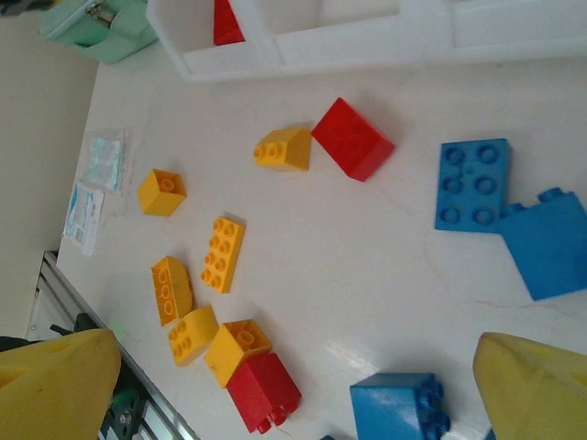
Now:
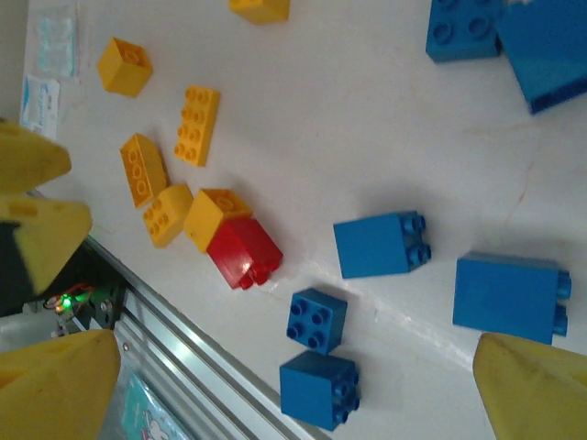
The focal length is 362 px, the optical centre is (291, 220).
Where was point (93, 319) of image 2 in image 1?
[111, 429]
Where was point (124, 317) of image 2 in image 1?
[141, 430]
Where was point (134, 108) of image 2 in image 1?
[167, 227]
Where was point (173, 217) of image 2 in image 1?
[196, 342]
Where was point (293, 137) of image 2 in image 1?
[312, 279]
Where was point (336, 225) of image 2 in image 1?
[352, 387]
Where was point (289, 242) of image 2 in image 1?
[307, 382]
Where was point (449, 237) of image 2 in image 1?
[468, 407]
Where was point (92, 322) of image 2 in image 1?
[110, 432]
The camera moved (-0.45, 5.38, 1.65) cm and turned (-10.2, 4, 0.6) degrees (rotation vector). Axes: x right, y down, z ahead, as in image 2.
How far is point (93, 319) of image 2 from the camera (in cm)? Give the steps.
Same point in image 1: (111, 429)
Lens distortion: small
Corrected for the turn = (111, 429) rotated by (10.2, -4, -0.6) degrees = (97, 358)
Parallax in y = 358 - 319 = 39 px
Pixels from centre = 358 - 220 = 138 px
Depth = (focal length · move down - pixels from centre · move ahead) / parallax = (362 · 5.38 - 138 · 1.65) / 39 = (1947.56 - 227.7) / 39 = 1719.86 / 39 = 44.1 cm
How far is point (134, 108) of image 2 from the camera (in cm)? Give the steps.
Same point in image 1: (167, 227)
Lens distortion: small
Corrected for the turn = (167, 227) rotated by (10.2, -4, -0.6) degrees = (136, 163)
Parallax in y = 163 - 108 = 55 px
Pixels from centre = 163 - 220 = -57 px
Depth = (focal length · move down - pixels from centre · move ahead) / parallax = (362 · 5.38 - (-57) · 1.65) / 55 = (1947.56 - (-94.05)) / 55 = 2041.61 / 55 = 37.1 cm
